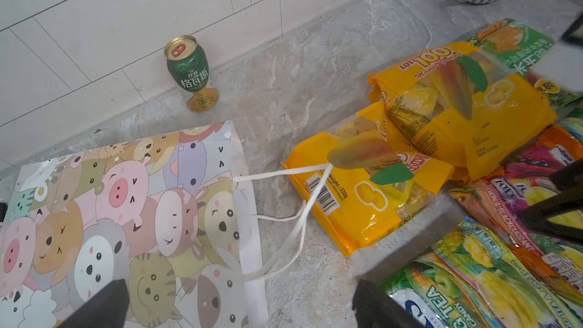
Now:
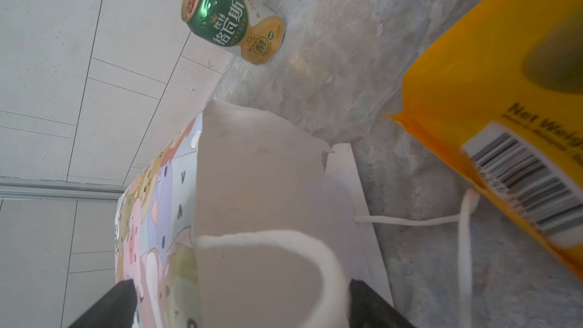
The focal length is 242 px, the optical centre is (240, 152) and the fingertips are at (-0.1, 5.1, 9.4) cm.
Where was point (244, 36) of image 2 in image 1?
[199, 90]
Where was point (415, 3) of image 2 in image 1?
[288, 124]
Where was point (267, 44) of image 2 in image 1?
[208, 102]
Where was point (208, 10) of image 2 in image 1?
[190, 64]
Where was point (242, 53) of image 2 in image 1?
[191, 98]
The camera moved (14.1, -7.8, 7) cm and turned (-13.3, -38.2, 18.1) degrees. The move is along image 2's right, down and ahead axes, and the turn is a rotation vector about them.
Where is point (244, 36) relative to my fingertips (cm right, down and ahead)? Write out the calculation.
In image 1: (199, 90)
Lens distortion: small
Without the rotation = (199, 90) rotated by (13.3, 38.2, -18.1) degrees = (340, 5)
Disparity in x = 340 - 244 = 96 px
Pixels from centre = 340 - 240 = 100 px
Depth = (focal length × move right - pixels from centre × move ahead) / disparity = (242 × 14.1 - 100 × 7) / 96 = (3412.2 - 700) / 96 = 2712.2 / 96 = 28.3 cm
Right of the camera ≈ 0.4 cm
Down from the camera ≈ -12.6 cm
Offset = (right, down, depth) - fingertips = (0.4, -12.6, 28.3) - (-0.1, 5.1, 9.4) = (0.5, -17.7, 18.9) cm
Would closing now pinch that exact spot? no
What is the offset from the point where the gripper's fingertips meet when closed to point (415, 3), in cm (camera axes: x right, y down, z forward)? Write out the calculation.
In image 1: (288, 124)
Lens distortion: small
Without the rotation = (288, 124) rotated by (13.3, 38.2, -18.1) degrees = (501, -26)
Disparity in x = 501 - 415 = 86 px
Pixels from centre = 501 - 240 = 261 px
Depth = (focal length × move right - pixels from centre × move ahead) / disparity = (242 × 14.1 - 261 × 7) / 86 = (3412.2 - 1827) / 86 = 1585.2 / 86 = 18.4 cm
Right of the camera ≈ 13.4 cm
Down from the camera ≈ -10.6 cm
Offset = (right, down, depth) - fingertips = (13.4, -10.6, 18.4) - (-0.1, 5.1, 9.4) = (13.5, -15.7, 9.0) cm
Would closing now pinch that exact spot? no
